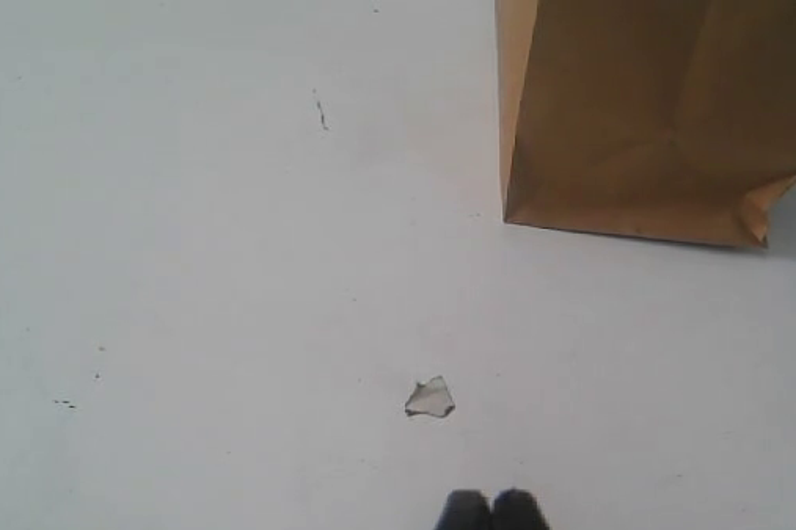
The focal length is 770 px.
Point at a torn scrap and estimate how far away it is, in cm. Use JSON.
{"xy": [430, 399], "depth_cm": 33.3}
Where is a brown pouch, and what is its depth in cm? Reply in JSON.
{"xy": [661, 118], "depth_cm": 36.5}
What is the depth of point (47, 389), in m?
0.309
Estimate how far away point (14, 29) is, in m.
0.477
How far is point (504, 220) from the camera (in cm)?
41.8
